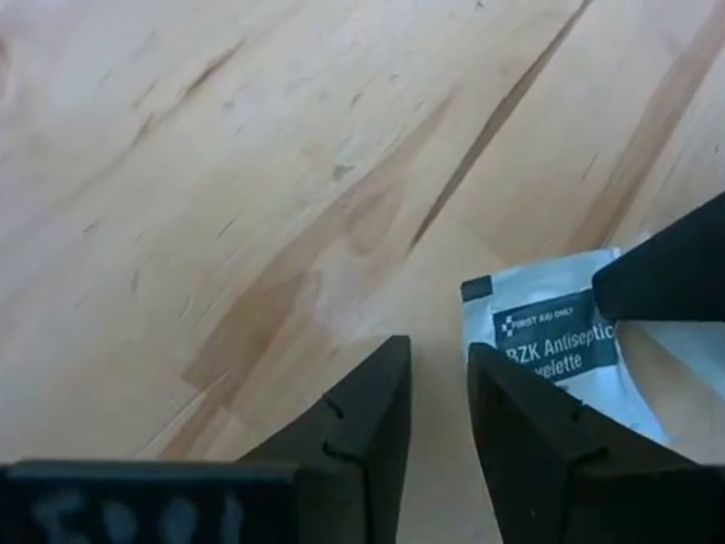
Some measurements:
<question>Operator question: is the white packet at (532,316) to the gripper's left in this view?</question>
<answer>No.</answer>
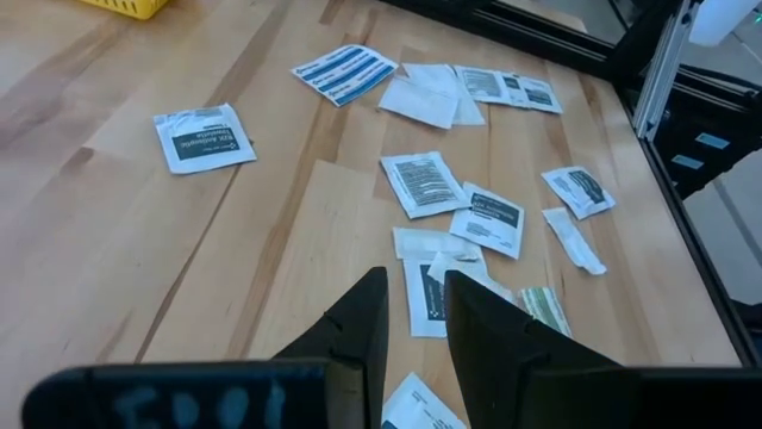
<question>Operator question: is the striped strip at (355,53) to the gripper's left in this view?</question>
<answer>Yes.</answer>
